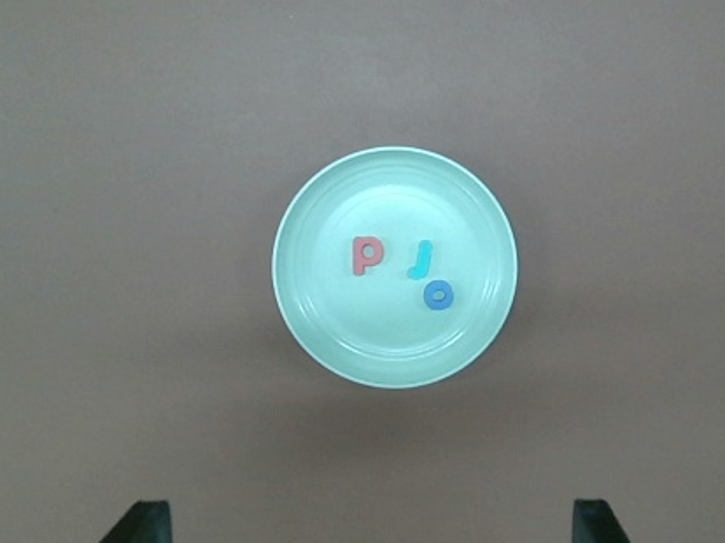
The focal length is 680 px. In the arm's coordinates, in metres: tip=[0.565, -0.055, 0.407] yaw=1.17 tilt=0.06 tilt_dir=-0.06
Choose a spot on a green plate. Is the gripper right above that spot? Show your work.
Green plate: at (394, 258)
Spot straight below the gripper: (394, 261)
Offset right in the picture ≈ 0.000 m
Offset up in the picture ≈ 0.003 m
Picture right, in the arm's axes = (cos(yaw), sin(yaw)) = (cos(1.17), sin(1.17)) = (0.390, 0.921)
Picture up, in the arm's axes = (-sin(yaw), cos(yaw)) = (-0.921, 0.390)
Move = offset right × picture right + offset up × picture up = 0.000 × (0.390, 0.921) + 0.003 × (-0.921, 0.390) = (-0.003, 0.001) m
Target = tip + move = (0.565, -0.055) + (-0.003, 0.001) = (0.562, -0.054) m
Length of the move = √((-0.003)² + 0.001²) = 0.003 m
Lined up (within 0.02 m)? 0.003 < 0.02, so yes
